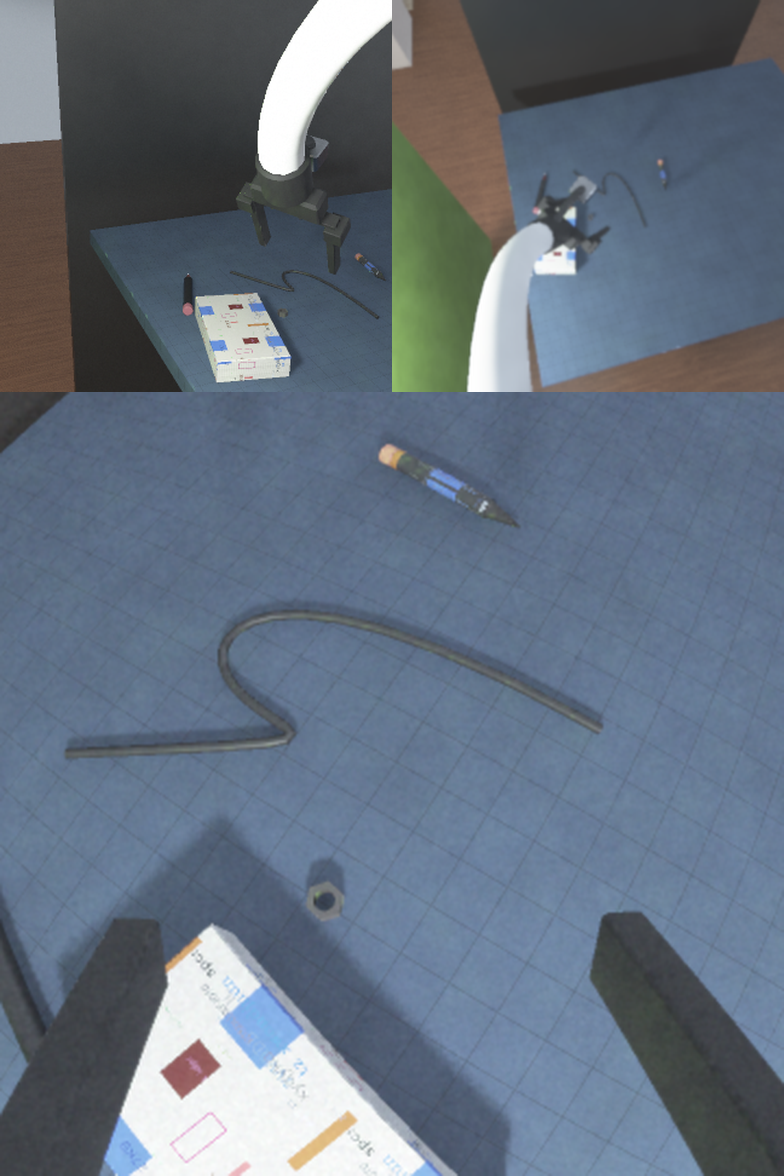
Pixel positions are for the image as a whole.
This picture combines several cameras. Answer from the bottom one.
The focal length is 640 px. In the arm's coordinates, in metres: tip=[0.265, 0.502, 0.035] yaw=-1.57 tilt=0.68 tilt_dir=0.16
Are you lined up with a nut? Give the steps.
Nut: at (319, 891)
Where the gripper would land if lowered straight down: (400, 986)
Offset right in the image ≈ -0.030 m
Offset up in the image ≈ 0.036 m
Image right, in the arm's axes = (cos(yaw), sin(yaw)) = (cos(-1.57), sin(-1.57)) = (0.001, -1.000)
Image up, in the arm's axes = (-sin(yaw), cos(yaw)) = (1.000, 0.001)
Move = offset right · image right + offset up · image up = -0.030 · (0.001, -1.000) + 0.036 · (1.000, 0.001) = (0.036, 0.030) m
Goal = tip + move = (0.265, 0.502) + (0.036, 0.030) = (0.301, 0.532) m
Distance to move = √(0.036² + 0.030²) = 0.047 m
Lined up (within 0.02 m)? 0.047 ≥ 0.02, so no
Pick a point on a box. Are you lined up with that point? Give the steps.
Box: at (250, 1085)
Where the gripper would land if lowered straight down: (400, 986)
Offset right in the image ≈ -0.048 m
Offset up in the image ≈ -0.035 m
Image right, in the arm's axes = (cos(yaw), sin(yaw)) = (cos(-1.57), sin(-1.57)) = (0.001, -1.000)
Image up, in the arm's axes = (-sin(yaw), cos(yaw)) = (1.000, 0.001)
Move = offset right · image right + offset up · image up = -0.048 · (0.001, -1.000) + (-0.035) · (1.000, 0.001) = (-0.035, 0.048) m
Goal = tip + move = (0.265, 0.502) + (-0.035, 0.048) = (0.230, 0.550) m
Distance to move = √((-0.035)² + 0.048²) = 0.059 m
Lined up (within 0.02 m)? 0.059 ≥ 0.02, so no
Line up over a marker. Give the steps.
Marker: at (3, 966)
Where the gripper would land if lowered straight down: (400, 986)
Offset right in the image ≈ -0.162 m
Offset up in the image ≈ 0.002 m
Image right, in the arm's axes = (cos(yaw), sin(yaw)) = (cos(-1.57), sin(-1.57)) = (0.001, -1.000)
Image up, in the arm's axes = (-sin(yaw), cos(yaw)) = (1.000, 0.001)
Move = offset right · image right + offset up · image up = -0.162 · (0.001, -1.000) + 0.002 · (1.000, 0.001) = (0.002, 0.162) m
Goal = tip + move = (0.265, 0.502) + (0.002, 0.162) = (0.267, 0.664) m
Distance to move = √(0.002² + 0.162²) = 0.162 m
Lined up before moving (within 0.02 m)? 0.162 ≥ 0.02, so no
